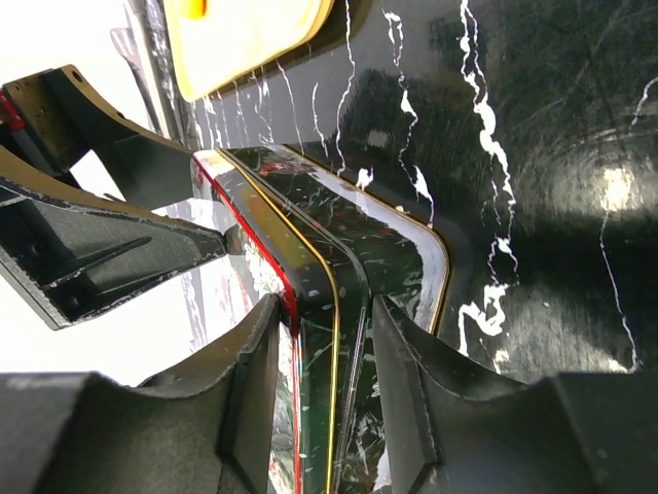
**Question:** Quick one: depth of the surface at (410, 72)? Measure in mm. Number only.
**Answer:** 163

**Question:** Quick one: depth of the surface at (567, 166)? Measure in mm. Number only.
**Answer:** 118

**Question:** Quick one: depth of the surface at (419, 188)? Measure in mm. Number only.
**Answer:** 173

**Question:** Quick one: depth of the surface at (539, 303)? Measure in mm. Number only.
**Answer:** 136

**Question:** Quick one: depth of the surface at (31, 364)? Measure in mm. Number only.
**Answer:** 717

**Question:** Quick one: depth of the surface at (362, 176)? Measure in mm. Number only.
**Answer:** 206

